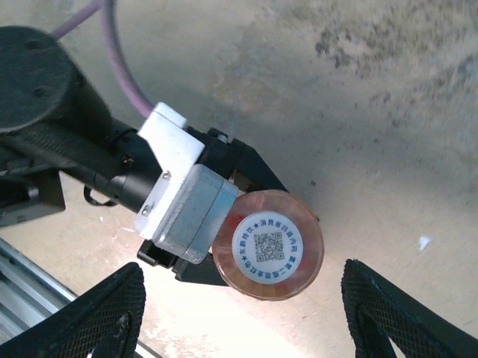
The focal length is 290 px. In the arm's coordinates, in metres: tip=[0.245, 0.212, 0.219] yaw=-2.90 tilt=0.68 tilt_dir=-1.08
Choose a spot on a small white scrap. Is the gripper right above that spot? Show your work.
Small white scrap: pixel (424, 242)
Spot straight below the gripper: (286, 244)
Error right in the image ≈ 0.130 m
Error up in the image ≈ 0.002 m
Image right, in the arm's axes = (cos(yaw), sin(yaw)) = (cos(-2.90), sin(-2.90)) = (-0.971, -0.239)
Image up, in the arm's axes = (-sin(yaw), cos(yaw)) = (0.239, -0.971)
Move = error right * image right + error up * image up = 0.130 * (-0.971, -0.239) + 0.002 * (0.239, -0.971) = (-0.126, -0.033) m
Target = tip + move = (0.245, 0.212) + (-0.126, -0.033) = (0.119, 0.179) m
Length of the move = sqrt((-0.126)^2 + (-0.033)^2) = 0.130 m
Lined up (within 0.02 m)? 0.130 >= 0.02, so no
